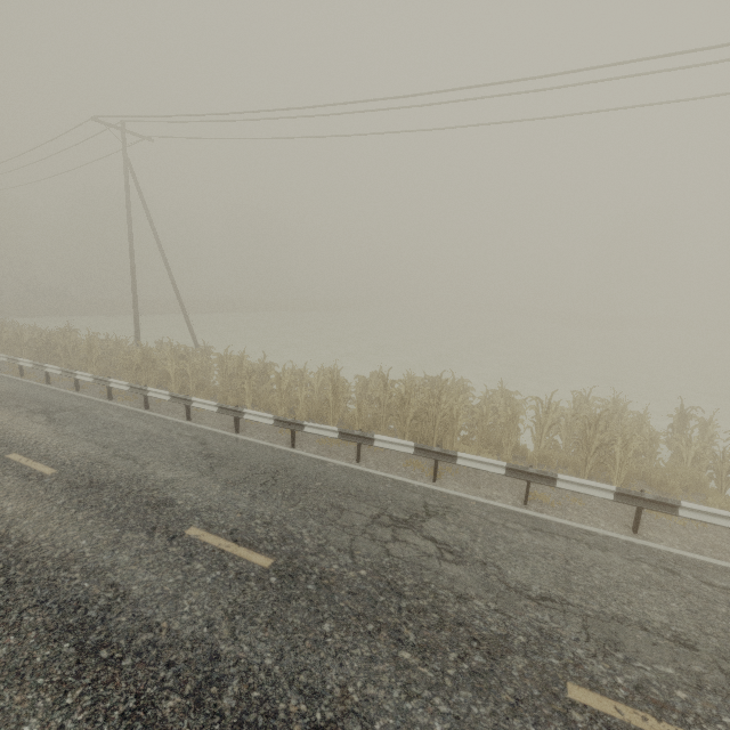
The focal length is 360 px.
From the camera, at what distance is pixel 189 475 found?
8.13m

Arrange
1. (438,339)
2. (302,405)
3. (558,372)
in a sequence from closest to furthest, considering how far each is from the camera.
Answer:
(302,405)
(558,372)
(438,339)

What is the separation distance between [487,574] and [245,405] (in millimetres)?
10243

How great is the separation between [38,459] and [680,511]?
44.2ft

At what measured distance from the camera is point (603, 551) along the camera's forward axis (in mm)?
6391

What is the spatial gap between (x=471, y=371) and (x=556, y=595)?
62.9ft

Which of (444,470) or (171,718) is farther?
(444,470)

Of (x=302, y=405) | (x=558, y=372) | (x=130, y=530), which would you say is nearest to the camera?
(x=130, y=530)

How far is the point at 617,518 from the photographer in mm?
7695

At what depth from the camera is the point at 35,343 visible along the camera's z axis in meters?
18.2

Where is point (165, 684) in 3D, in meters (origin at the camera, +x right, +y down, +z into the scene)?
(-2.17, 3.49, 3.98)

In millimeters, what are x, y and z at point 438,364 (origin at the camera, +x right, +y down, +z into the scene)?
(5137, -40, 25484)

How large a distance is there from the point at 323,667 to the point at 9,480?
779 cm

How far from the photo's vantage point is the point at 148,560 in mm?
5652

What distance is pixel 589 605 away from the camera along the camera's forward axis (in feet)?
17.1

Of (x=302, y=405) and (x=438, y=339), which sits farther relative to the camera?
(x=438, y=339)

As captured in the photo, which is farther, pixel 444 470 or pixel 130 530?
pixel 444 470
